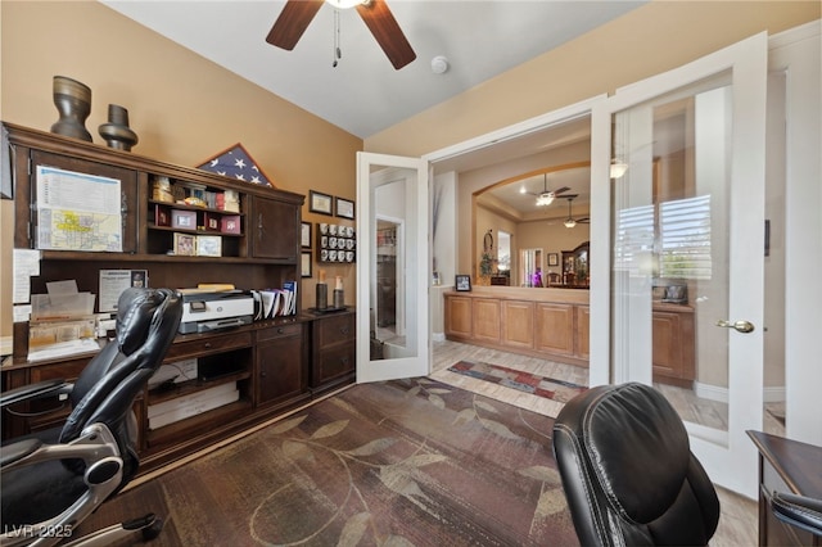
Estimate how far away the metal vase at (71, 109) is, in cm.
156.2
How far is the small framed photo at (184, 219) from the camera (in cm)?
195.5
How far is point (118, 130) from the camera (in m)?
1.722
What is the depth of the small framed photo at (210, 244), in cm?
205.1
